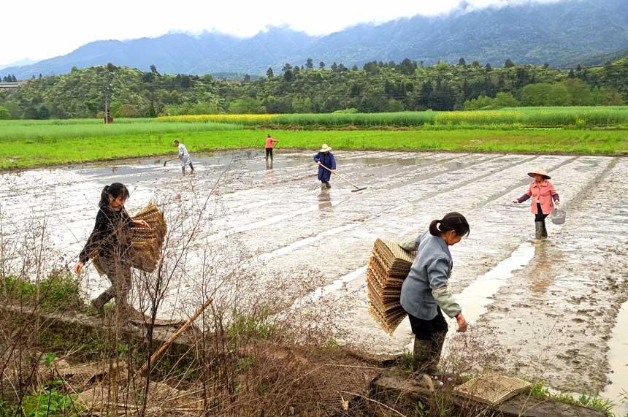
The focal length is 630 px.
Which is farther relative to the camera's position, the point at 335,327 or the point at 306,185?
the point at 306,185

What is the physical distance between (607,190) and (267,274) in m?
11.6

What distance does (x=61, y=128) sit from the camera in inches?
1713

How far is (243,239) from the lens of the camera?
10414 mm

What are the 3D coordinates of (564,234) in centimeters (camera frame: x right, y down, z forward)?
(436, 44, 1091)

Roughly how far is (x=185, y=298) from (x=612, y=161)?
22048mm

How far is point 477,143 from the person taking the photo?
34.8 m

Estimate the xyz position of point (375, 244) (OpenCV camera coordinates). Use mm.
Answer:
(480, 278, 4875)

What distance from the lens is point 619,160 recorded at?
24562mm

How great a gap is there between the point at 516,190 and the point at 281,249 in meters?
9.15

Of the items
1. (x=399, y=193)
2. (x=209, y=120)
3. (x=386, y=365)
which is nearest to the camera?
(x=386, y=365)

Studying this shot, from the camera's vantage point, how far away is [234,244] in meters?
9.93

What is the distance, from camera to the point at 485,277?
815 cm

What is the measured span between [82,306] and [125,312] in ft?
6.99

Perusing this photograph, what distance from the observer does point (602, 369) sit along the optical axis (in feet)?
17.3

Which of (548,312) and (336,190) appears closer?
(548,312)

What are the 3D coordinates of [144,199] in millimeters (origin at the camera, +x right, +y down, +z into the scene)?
(-4007, -208, 14867)

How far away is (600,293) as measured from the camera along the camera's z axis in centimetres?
735

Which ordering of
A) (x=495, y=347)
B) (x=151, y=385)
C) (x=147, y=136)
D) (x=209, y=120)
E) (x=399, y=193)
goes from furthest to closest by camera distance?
1. (x=209, y=120)
2. (x=147, y=136)
3. (x=399, y=193)
4. (x=495, y=347)
5. (x=151, y=385)

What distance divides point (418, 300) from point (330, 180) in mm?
14617

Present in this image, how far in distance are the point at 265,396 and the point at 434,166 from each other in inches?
809

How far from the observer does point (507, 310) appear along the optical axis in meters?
6.80

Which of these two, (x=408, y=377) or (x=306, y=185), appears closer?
(x=408, y=377)
